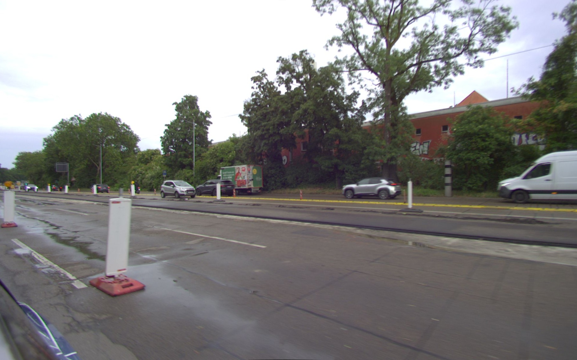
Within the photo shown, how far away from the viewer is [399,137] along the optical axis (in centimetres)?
2374

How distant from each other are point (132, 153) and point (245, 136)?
46.6m

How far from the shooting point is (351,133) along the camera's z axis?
82.1ft

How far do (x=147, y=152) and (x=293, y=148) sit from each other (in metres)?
41.4

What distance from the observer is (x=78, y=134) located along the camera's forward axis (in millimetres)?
63462

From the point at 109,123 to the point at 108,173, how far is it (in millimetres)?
11424

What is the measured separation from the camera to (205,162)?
137 ft

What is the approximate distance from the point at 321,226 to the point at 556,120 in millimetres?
18063

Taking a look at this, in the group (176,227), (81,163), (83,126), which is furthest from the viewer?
(83,126)

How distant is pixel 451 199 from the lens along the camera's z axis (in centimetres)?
1922

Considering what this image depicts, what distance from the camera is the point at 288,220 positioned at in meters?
11.7

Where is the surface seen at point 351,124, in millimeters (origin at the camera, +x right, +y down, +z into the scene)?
(5572, -4371, 24686)

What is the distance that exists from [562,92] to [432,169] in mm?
9014

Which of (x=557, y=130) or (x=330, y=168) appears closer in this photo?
(x=557, y=130)

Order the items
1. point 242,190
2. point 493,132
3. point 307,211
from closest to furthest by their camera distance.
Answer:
point 307,211 < point 493,132 < point 242,190

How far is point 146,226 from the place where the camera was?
37.5 feet

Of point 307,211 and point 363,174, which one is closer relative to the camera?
point 307,211

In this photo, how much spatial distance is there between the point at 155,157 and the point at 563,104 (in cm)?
6103

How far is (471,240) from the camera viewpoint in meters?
7.31

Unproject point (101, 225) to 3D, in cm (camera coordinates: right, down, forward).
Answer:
(-732, 181, 1201)

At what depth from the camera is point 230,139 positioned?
1535 inches

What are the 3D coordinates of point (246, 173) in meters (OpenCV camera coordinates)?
(-3.67, -0.55, 29.35)
